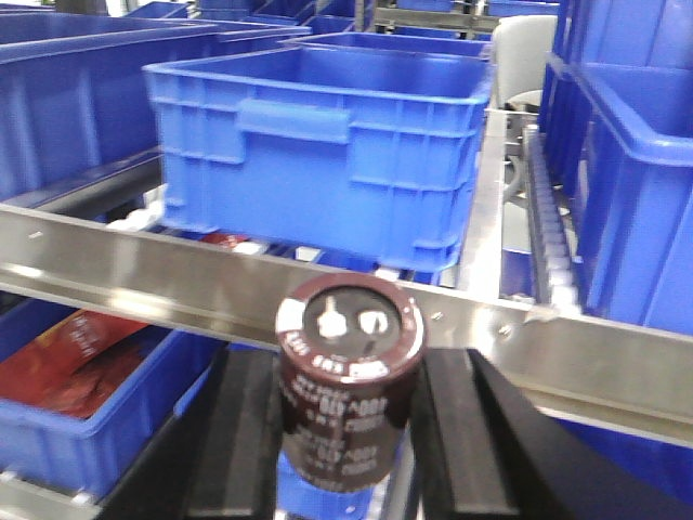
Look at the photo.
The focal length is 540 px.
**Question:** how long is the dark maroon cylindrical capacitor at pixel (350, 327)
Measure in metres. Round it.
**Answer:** Maybe 0.05 m.

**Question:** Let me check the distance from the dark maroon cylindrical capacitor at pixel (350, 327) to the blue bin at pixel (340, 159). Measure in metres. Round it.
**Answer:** Around 0.39 m.

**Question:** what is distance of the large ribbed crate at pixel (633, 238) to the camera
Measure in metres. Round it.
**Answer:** I'd say 0.42 m.

